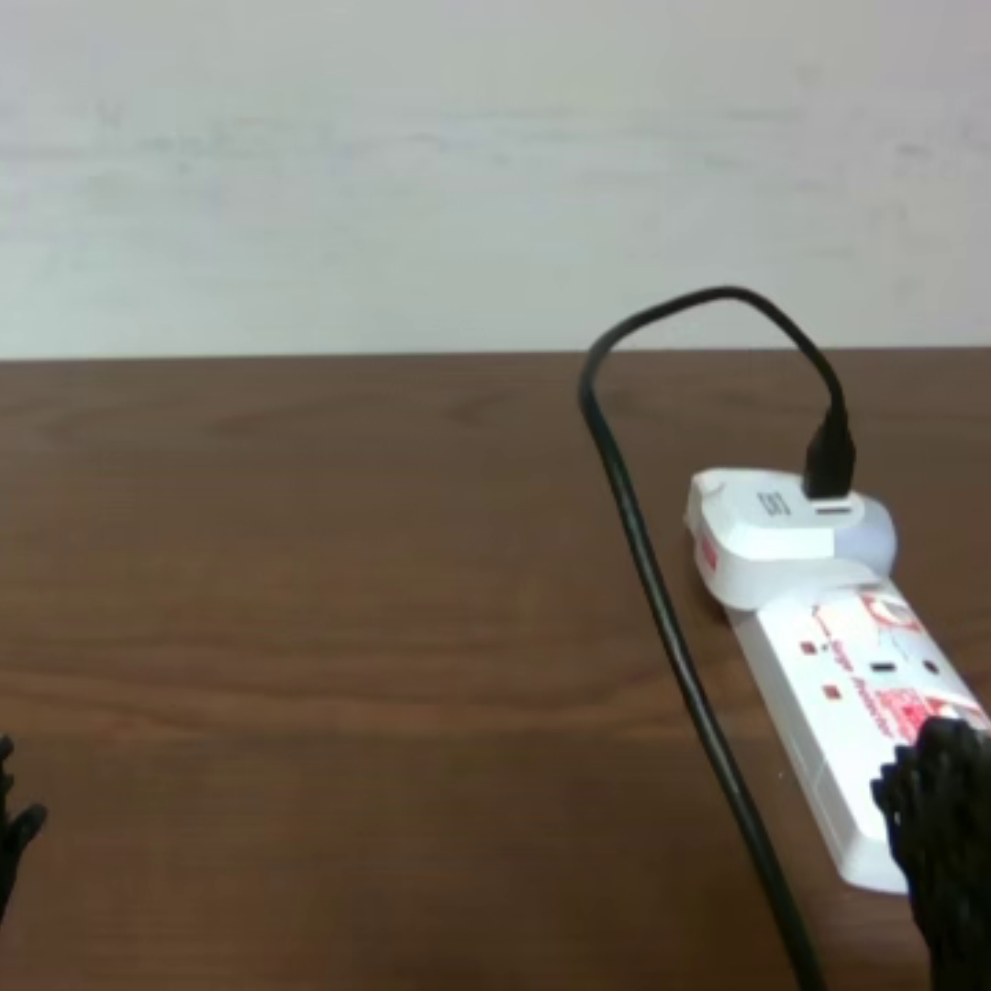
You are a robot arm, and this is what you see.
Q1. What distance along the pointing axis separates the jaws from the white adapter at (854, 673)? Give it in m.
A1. Around 0.181 meters forward.

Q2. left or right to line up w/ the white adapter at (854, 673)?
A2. Right for the white adapter at (854, 673).

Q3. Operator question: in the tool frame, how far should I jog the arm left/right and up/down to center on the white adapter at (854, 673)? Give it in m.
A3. Go 0.144 meters right and 0.113 meters down.

